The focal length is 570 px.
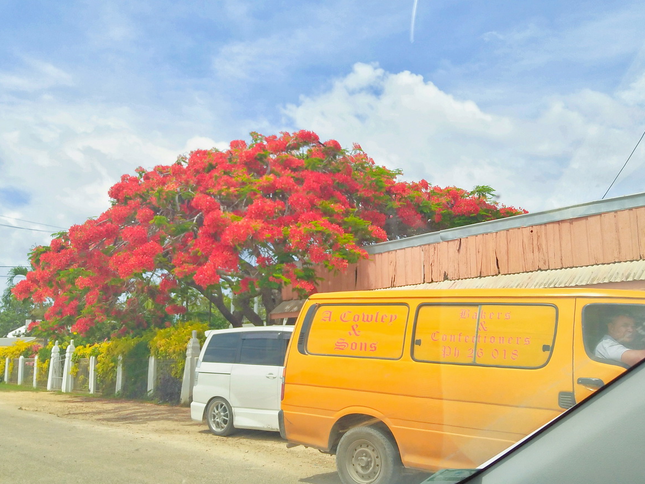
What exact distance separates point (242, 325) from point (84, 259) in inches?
215

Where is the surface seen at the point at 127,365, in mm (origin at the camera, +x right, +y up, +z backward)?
(-3404, -2149, -9680)

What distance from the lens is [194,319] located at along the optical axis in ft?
47.8

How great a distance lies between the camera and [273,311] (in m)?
13.3

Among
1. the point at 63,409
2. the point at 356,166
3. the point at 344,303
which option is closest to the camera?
the point at 344,303

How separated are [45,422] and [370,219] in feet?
27.3

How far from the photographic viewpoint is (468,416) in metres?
2.06

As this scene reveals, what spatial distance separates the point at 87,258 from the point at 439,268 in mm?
6929

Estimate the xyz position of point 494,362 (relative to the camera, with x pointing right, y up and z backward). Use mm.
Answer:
(603, -423, -2019)

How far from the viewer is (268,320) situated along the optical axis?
13772mm

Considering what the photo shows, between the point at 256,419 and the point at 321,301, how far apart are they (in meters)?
1.49

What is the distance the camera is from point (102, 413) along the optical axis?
4.75 meters

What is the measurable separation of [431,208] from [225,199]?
5792 millimetres

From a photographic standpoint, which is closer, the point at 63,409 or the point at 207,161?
the point at 63,409

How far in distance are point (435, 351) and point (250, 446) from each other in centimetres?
156

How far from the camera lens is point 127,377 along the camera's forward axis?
8.93 m

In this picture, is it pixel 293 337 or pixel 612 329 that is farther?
pixel 293 337

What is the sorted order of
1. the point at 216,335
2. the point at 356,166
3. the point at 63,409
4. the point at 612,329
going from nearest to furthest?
the point at 612,329 → the point at 63,409 → the point at 356,166 → the point at 216,335

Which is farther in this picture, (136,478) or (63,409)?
(63,409)

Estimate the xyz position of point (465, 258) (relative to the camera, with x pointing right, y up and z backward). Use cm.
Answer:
(115, -13, -465)

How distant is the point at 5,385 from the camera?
799 cm

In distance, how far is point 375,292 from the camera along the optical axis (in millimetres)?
3915

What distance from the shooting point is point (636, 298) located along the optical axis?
65.0 inches
